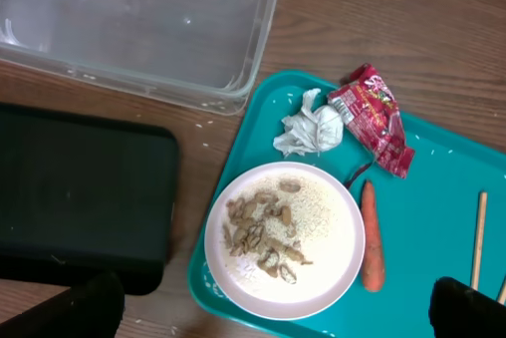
**Question:** State the lateral offset of the teal tray at 373,323 with respect to the gripper tips. A rough figure will do.
**Answer:** Right by 12 cm.

**Question:** what correction lines the end effector up with the plate at 271,309? horizontal and vertical
A rough figure will do.
**Answer:** Left by 1 cm and down by 24 cm.

**Question:** Work out whether, in its camera frame, the gripper shifts up or down to point straight at the teal tray at 373,323.
**Answer:** Down.

**Question:** Distance from the jaw tips to the teal tray at 373,323 along the approach axis? A rough figure will do.
**Answer:** 21 cm.

**Question:** How far forward must the end effector still travel before its fingertips draw level with the plate at 271,309? A rough figure will do.
**Answer:** 20 cm.

